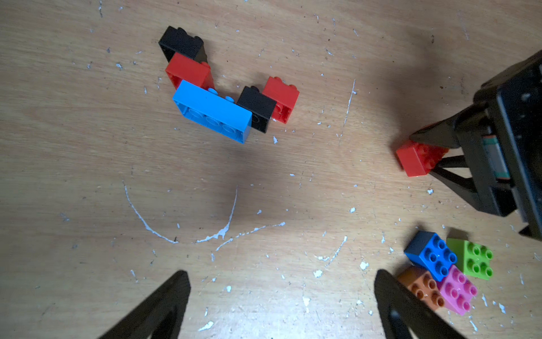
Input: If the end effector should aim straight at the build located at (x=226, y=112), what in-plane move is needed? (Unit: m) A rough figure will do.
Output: left 0.04 metres, up 0.06 metres
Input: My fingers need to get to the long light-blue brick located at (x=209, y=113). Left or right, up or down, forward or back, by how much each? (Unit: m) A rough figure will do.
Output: left 0.06 metres, up 0.06 metres, forward 0.10 metres
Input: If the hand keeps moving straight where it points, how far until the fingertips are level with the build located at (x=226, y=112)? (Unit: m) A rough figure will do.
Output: 0.10 metres
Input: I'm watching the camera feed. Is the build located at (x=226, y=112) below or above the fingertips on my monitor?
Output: above
